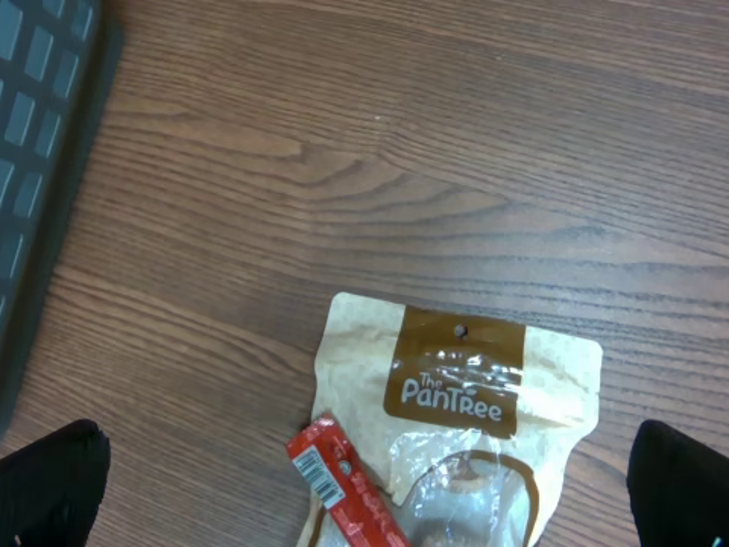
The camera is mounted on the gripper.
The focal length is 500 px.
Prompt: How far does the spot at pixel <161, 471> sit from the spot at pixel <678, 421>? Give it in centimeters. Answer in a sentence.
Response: I'd say 30.4cm.

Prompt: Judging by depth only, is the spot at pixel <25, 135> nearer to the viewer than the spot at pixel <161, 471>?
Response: Yes.

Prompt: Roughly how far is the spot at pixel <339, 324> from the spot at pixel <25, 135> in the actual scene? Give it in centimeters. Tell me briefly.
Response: About 20.2cm.

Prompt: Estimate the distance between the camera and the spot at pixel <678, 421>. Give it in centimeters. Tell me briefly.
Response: Somewhere near 26.9cm.

